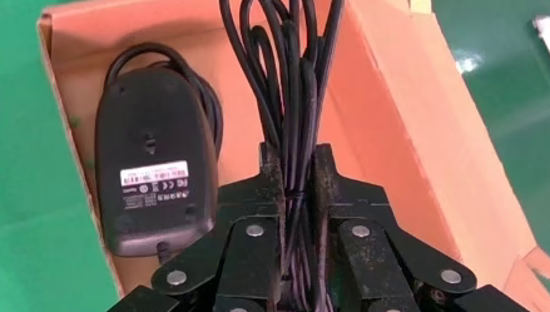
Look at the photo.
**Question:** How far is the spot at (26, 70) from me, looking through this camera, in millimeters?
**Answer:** 307 mm

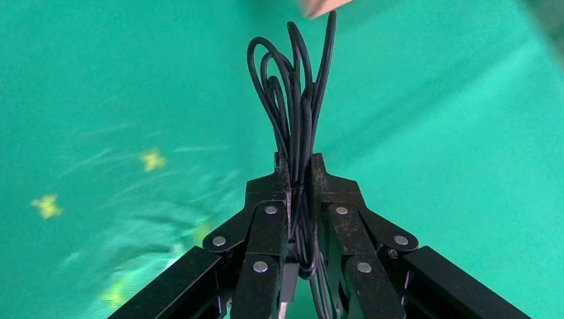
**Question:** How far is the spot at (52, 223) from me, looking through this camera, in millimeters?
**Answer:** 219 mm

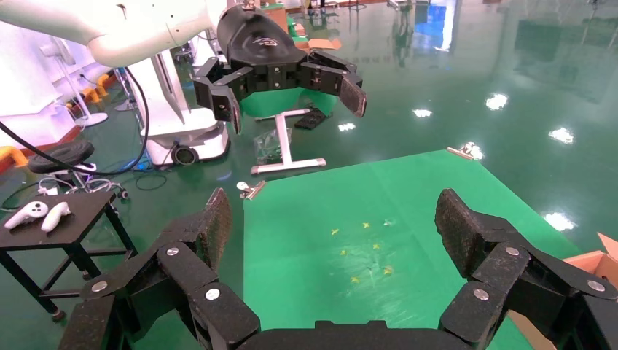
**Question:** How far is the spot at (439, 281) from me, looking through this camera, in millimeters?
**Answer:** 539 mm

